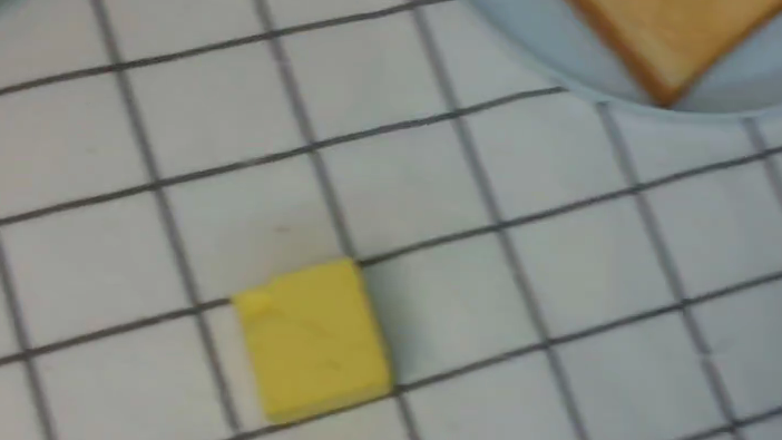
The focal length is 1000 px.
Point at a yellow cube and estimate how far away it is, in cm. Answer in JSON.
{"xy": [306, 314], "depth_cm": 27.2}
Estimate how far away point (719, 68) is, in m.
0.35
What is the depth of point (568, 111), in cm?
34.2
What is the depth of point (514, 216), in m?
0.33
